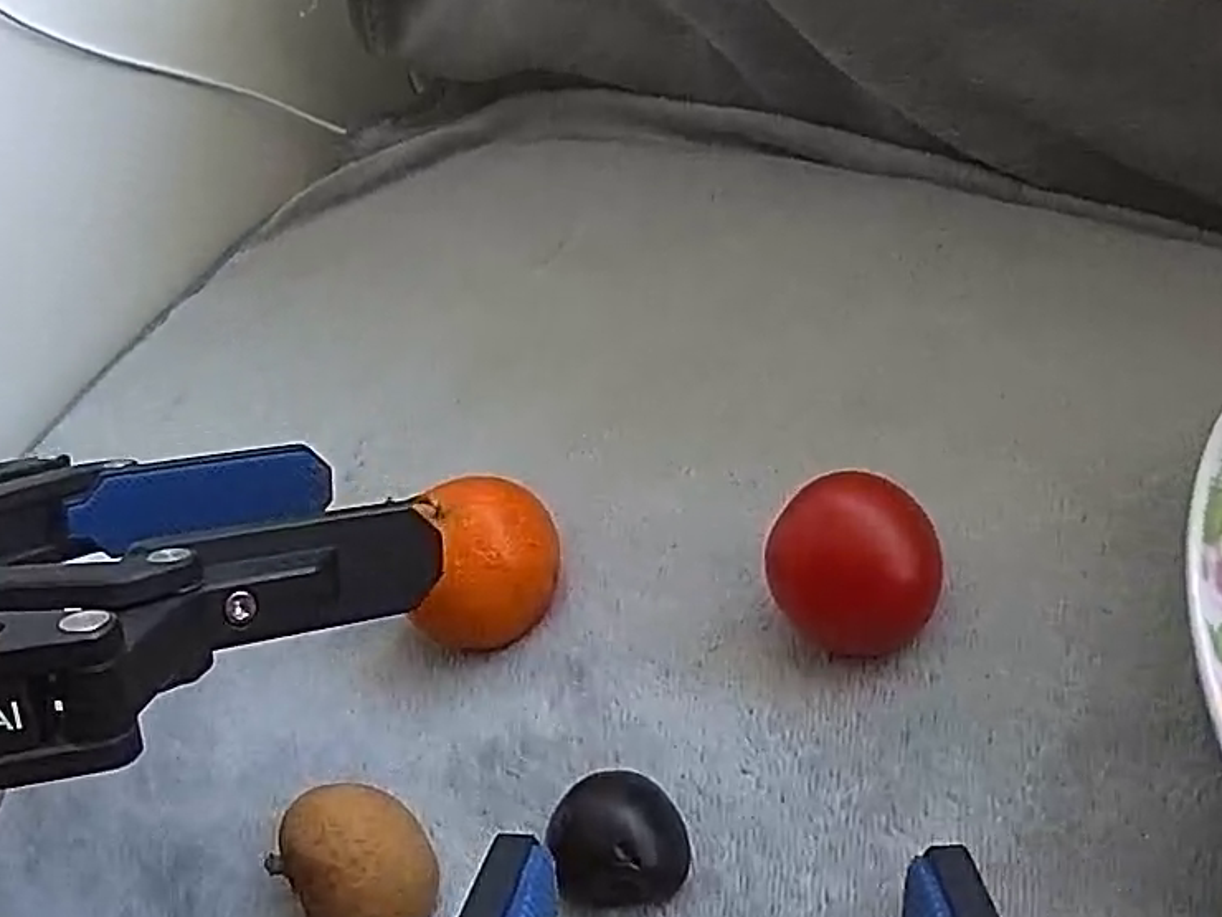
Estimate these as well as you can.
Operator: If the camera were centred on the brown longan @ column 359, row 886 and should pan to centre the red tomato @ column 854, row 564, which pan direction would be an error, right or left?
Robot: Left
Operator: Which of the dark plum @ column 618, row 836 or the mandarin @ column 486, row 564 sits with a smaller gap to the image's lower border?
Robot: The dark plum
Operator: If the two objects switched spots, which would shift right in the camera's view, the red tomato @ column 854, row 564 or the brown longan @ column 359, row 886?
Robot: The brown longan
